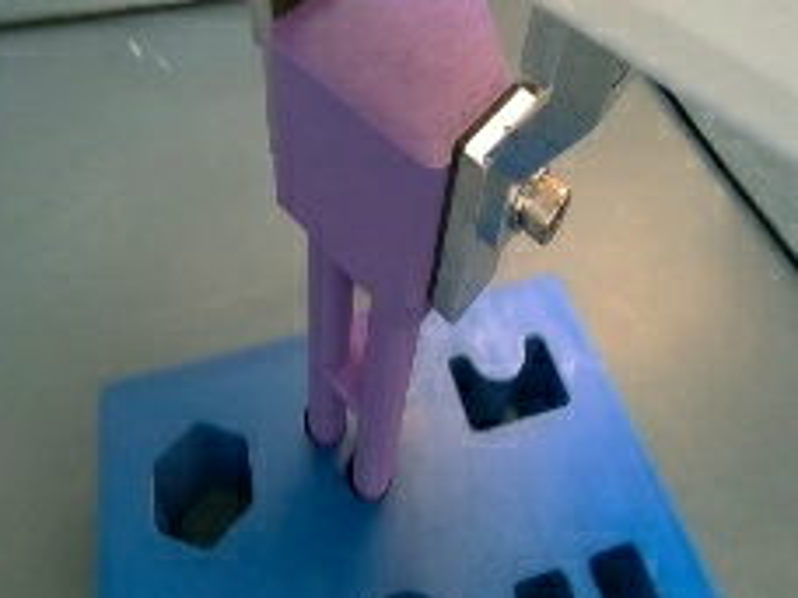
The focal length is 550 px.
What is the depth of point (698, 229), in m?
0.376
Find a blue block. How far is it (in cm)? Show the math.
Position in the image: (537, 557)
Endpoints: (103, 517), (677, 517)
Size in the image = 677 - 103 = 574 px
Actual size: about 23.0 cm
Distance from the camera = focal length * actual size / size in the image = 550 * 23.0 / 574 = 22.0 cm
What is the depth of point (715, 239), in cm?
37.1
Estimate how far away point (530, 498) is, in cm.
22.3
